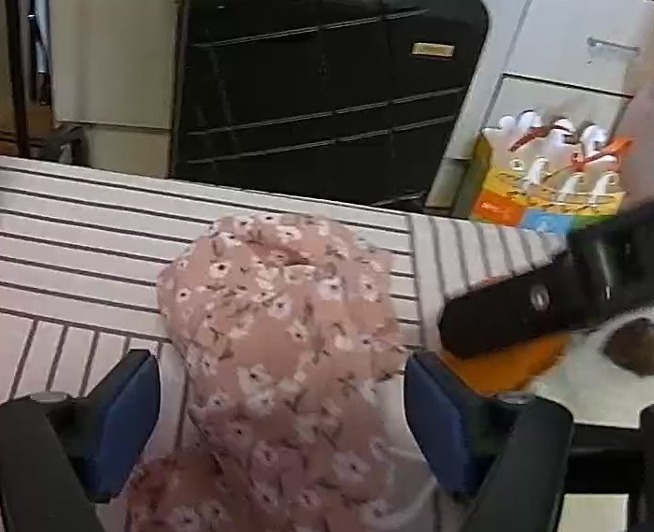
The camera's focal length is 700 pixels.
How far is the point at <648, 395> located from the point at <41, 44>? [m] No need to be exact.
Answer: A string stretched from the point at <648, 395> to the point at <41, 44> would measure 1.04 metres.
depth from camera for the point at <510, 318>
[m] No need to be exact.
Answer: The z-distance from the camera to the point at <510, 318> is 0.17 metres.
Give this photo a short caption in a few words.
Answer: Gripper reaching for flowery fabric
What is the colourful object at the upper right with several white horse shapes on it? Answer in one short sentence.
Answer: It looks like a colourful box or bag decorated with white horses.
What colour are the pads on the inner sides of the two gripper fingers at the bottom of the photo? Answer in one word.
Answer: Blue
Measure the point at <510, 318> to the floral pink cloth at pixel <282, 366>, straight line. [m] No need to be exact.
Answer: The 3D distance between the point at <510, 318> and the floral pink cloth at pixel <282, 366> comes to 0.07 metres.
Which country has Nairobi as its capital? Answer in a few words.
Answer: Kenya
From where the camera stands, is the point at <229, 494> or the point at <41, 44> closer?
Answer: For the point at <229, 494> versus the point at <41, 44>, closer to the camera is the point at <229, 494>.
